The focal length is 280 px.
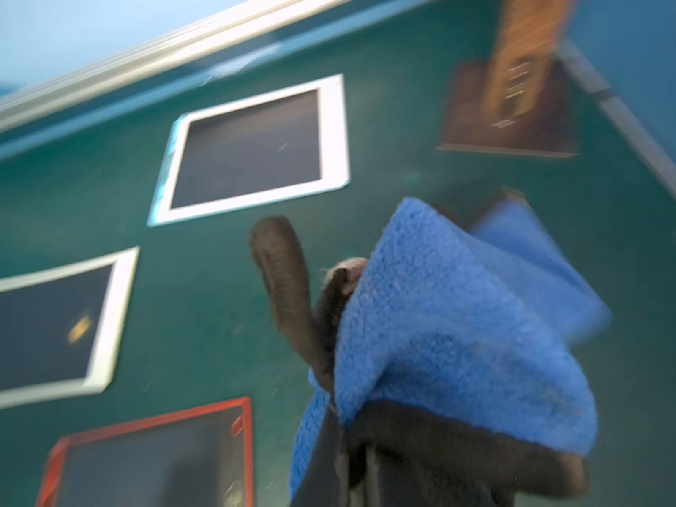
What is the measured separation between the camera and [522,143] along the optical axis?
1.036 feet

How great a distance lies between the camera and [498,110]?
32.7 centimetres

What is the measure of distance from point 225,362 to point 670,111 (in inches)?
20.15

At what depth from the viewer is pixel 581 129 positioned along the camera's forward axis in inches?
12.00

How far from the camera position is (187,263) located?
37.6 cm

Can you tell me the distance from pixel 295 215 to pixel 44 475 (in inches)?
14.21

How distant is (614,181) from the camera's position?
27.8 cm

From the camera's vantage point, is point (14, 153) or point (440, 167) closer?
point (440, 167)

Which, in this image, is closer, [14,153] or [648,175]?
[648,175]

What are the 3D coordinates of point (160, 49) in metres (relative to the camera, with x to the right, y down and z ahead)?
(-0.271, -0.292, 0.435)

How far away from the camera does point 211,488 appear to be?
0.904 feet

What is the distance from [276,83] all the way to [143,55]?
0.201 meters

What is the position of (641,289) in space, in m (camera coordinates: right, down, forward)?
(0.270, 0.030, 0.240)

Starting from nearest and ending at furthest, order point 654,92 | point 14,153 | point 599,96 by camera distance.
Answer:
point 654,92 → point 599,96 → point 14,153

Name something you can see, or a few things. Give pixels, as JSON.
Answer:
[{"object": "folded blue cloth", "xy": [449, 333]}]

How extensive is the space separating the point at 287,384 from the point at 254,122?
354mm

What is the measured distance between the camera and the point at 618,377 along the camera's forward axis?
0.738 feet

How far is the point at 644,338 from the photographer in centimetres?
22.9
